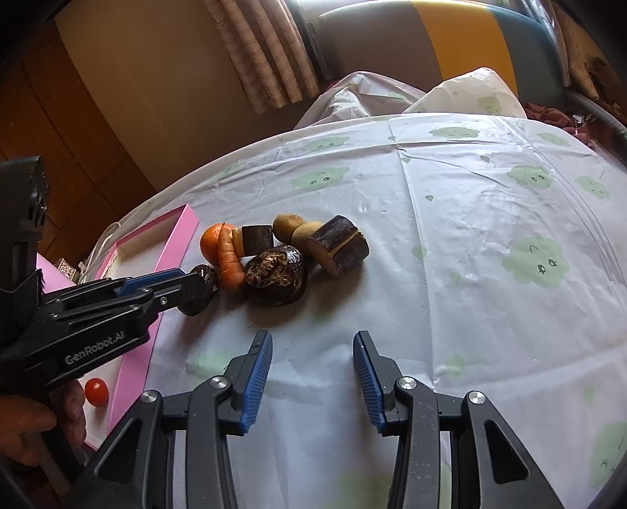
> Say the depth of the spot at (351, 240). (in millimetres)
141 mm.
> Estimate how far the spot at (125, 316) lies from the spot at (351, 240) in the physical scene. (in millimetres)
126 mm.
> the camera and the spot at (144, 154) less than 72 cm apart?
Nope.
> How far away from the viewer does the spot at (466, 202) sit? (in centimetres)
16.3 cm.
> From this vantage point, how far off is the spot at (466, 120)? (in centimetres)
24.5 cm.
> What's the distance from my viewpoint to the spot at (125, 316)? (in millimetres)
79 mm.
